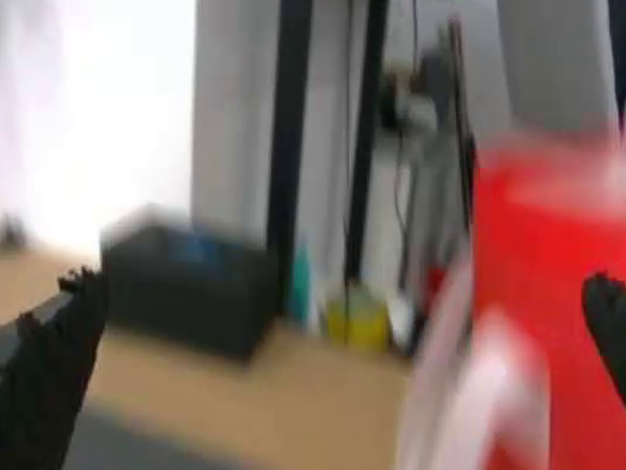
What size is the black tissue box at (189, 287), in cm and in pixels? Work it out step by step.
Physical span ≈ 21.7 cm
Opposite edges: (102, 264), (275, 310)
Apparent span = √((275 - 102)² + (310 - 264)²) = 179 px
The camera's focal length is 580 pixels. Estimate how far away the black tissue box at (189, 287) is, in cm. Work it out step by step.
Depth = focal length × physical span / apparent span = 580 × 21.7 / 179 = 70.3 cm
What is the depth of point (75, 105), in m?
0.839
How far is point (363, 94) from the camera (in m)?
1.311
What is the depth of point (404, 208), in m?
1.936
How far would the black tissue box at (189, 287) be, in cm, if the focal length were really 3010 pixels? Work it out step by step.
Depth = focal length × physical span / apparent span = 3010 × 21.7 / 179 = 364.9 cm
